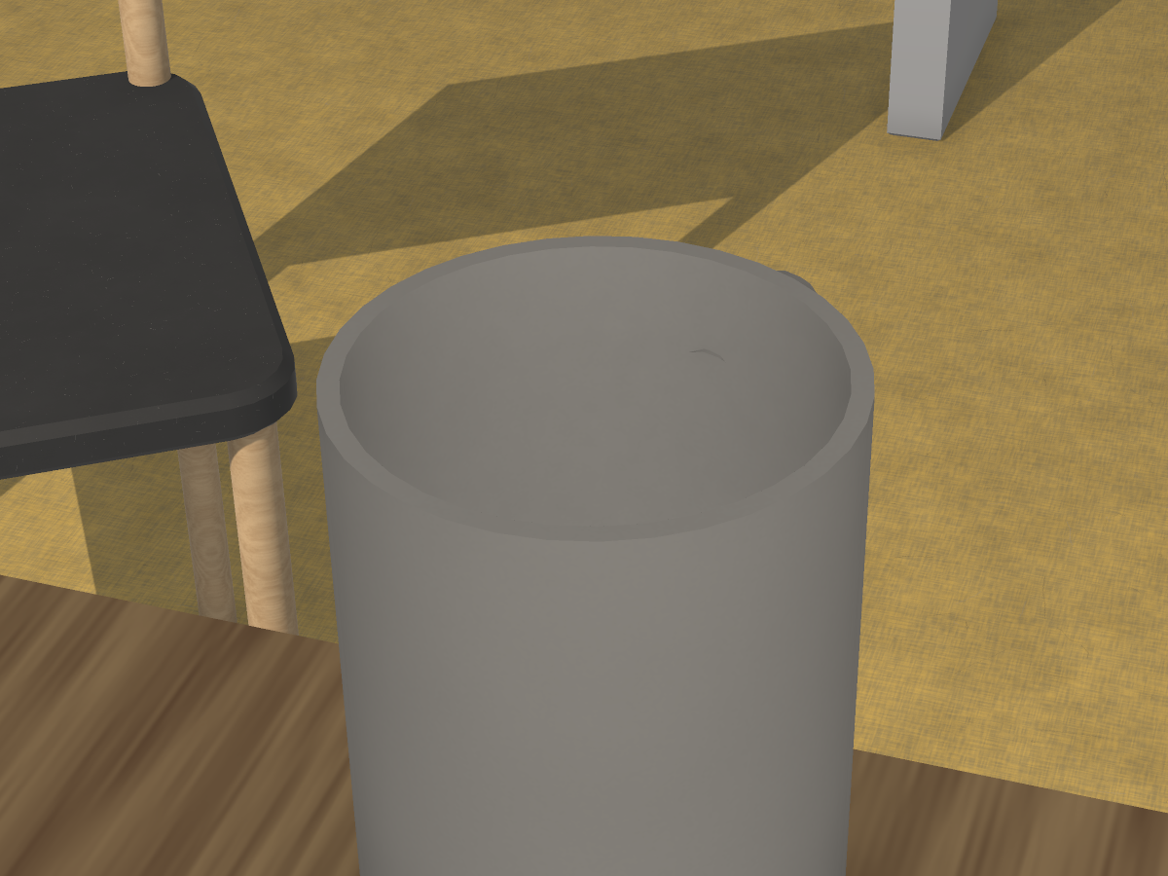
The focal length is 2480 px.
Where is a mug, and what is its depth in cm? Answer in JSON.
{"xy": [608, 634], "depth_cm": 29.9}
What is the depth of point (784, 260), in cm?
233.4
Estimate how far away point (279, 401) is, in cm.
133.9
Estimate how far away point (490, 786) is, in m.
0.317
